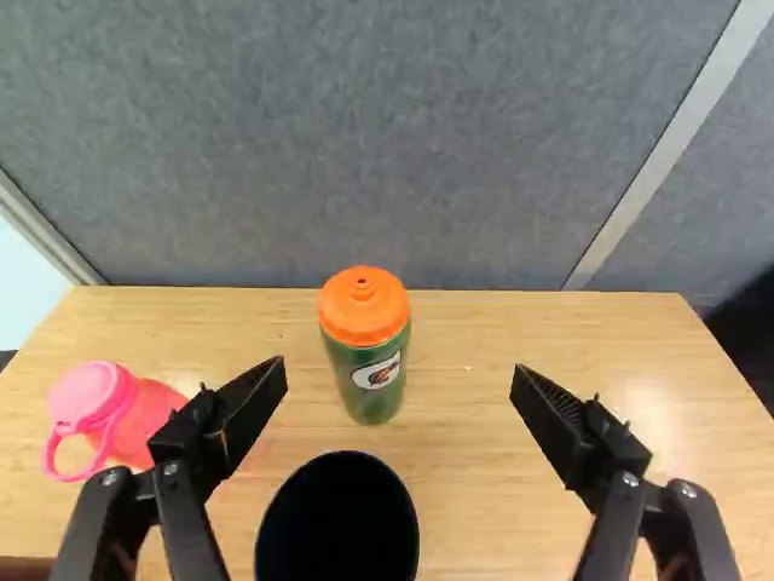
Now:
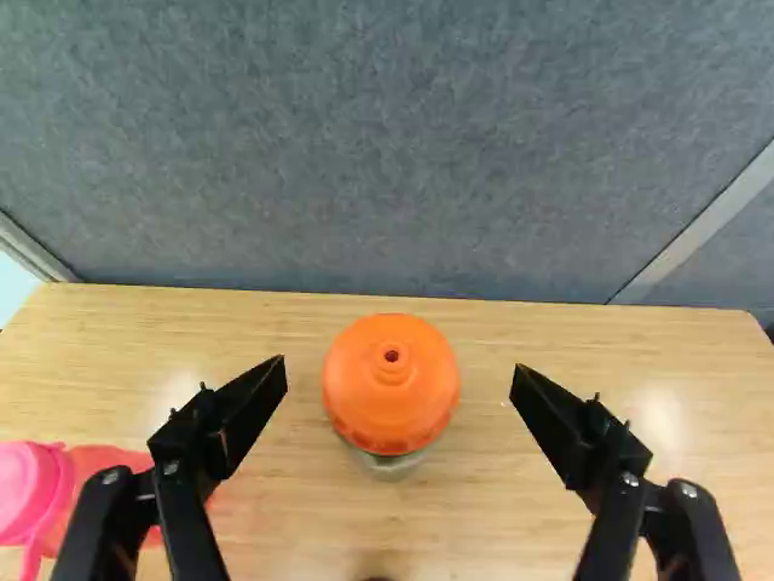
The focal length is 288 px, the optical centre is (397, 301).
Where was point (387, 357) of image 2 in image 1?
[359, 287]
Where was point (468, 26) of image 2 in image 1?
[414, 83]
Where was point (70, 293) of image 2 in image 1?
[98, 293]
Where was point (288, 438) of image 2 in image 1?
[289, 399]
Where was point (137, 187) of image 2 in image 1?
[167, 200]
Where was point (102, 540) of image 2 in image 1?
on the gripper
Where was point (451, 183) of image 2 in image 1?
[415, 192]
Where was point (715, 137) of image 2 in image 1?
[607, 151]
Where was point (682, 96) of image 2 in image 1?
[574, 123]
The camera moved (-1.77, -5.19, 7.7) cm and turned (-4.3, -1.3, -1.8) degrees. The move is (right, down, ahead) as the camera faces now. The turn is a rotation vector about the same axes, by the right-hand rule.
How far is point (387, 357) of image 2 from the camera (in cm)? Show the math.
Same point in image 1: (359, 287)
Lens distortion: small
Corrected for the turn = (359, 287) rotated by (4.3, 1.3, 1.8) degrees = (366, 264)
Parallax in y = 264 - 357 = -93 px
Pixels from centre = 264 - 301 = -37 px
Depth = (focal length · move down - pixels from centre · move ahead) / parallax = (288 · (-5.19) - (-37) · 7.7) / (-93) = (-1494.72 - (-284.9)) / (-93) = -1209.82 / (-93) = 13.0 cm
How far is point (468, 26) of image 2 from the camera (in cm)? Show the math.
Same point in image 1: (414, 83)
Lens distortion: small
Corrected for the turn = (414, 83) rotated by (4.3, 1.3, 1.8) degrees = (430, 47)
Parallax in x = 430 - 468 = -38 px
Pixels from centre = 430 - 397 = 33 px
Depth = (focal length · move right - pixels from centre · move ahead) / parallax = (288 · (-1.77) - 33 · 7.7) / (-38) = (-509.76 - 254.1) / (-38) = -763.86 / (-38) = 20.1 cm
